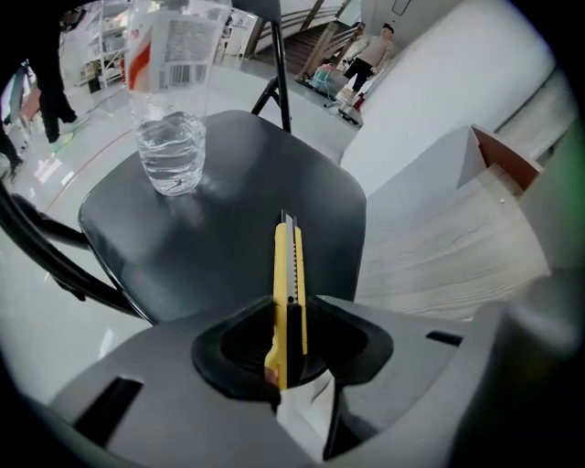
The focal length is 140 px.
I'm trying to tell which is farther from the camera, the yellow knife @ (290, 275) or the point at (334, 253).
point at (334, 253)
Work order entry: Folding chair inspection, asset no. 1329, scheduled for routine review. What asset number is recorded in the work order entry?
The recorded asset number is 1329.
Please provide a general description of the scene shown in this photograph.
A gripper holds a yellow utility knife in front of a black chair, on which a clear plastic container stands. The setting is an indoor space with a pale, glossy floor, and people and shelving are visible in the background.
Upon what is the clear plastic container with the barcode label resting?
On the black chair seat.
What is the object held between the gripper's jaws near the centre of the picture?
It is a yellow utility knife.
Which is closer: the point at (410, 230), the chair seat @ (229, 239)?
chair seat @ (229, 239)
